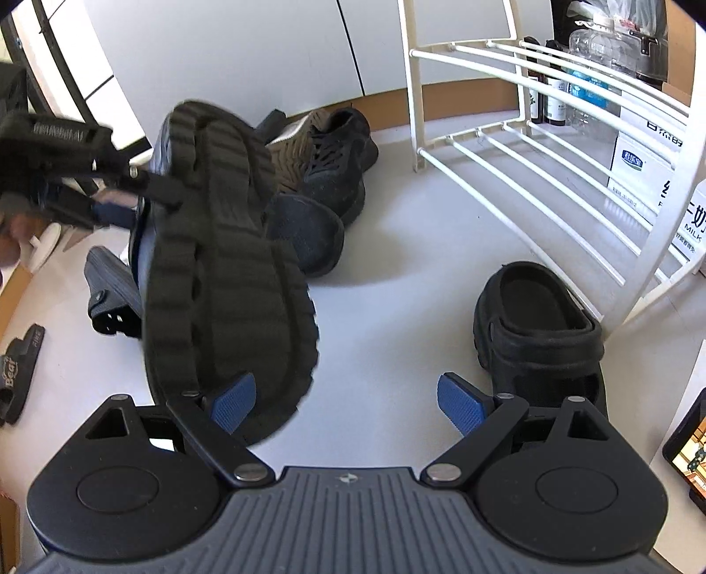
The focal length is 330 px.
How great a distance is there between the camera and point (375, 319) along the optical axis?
0.358 metres

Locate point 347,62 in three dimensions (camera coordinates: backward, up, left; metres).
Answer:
(-0.532, 0.476, 0.005)

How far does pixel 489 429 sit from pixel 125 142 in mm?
1647

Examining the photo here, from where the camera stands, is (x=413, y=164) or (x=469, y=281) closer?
(x=469, y=281)

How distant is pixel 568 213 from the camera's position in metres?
0.384

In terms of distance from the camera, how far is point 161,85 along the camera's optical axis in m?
0.493

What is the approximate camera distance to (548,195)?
0.417m

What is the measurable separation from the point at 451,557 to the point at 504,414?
0.164ft

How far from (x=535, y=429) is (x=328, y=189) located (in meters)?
0.422

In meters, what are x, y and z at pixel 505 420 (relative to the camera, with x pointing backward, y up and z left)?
(-0.075, -0.031, -0.040)

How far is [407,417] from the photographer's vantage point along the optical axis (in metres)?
0.283

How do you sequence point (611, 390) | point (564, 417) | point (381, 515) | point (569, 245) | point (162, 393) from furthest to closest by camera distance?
point (569, 245) → point (611, 390) → point (162, 393) → point (564, 417) → point (381, 515)

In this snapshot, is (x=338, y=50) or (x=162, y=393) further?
(x=338, y=50)

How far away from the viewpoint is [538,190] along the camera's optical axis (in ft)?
1.401

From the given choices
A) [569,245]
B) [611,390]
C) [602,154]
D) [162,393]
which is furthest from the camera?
[602,154]

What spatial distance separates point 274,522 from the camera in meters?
0.043

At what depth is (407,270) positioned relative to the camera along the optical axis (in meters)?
0.391

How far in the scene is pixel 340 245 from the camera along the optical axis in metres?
0.369

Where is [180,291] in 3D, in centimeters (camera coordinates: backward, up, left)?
(-15.1, 0.5, 8.5)

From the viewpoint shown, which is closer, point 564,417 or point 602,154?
point 564,417

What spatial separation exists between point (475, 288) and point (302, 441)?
0.243m

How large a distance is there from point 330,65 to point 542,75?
44.9 centimetres

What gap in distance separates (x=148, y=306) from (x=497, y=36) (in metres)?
0.777
